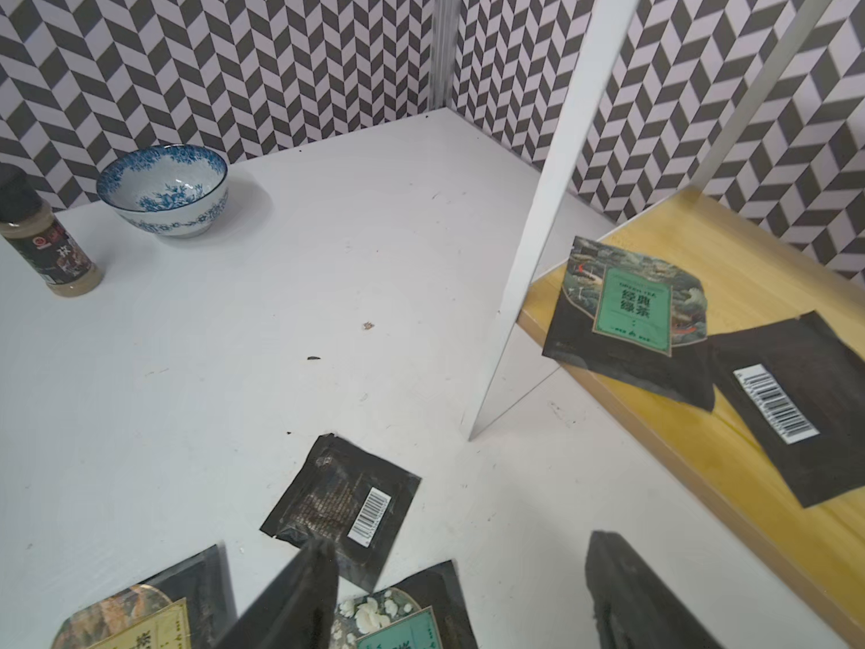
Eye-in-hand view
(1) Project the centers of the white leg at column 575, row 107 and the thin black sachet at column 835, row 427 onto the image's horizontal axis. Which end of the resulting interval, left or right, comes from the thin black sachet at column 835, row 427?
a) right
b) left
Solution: a)
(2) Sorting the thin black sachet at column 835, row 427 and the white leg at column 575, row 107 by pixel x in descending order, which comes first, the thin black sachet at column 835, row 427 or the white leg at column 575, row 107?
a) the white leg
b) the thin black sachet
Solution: b)
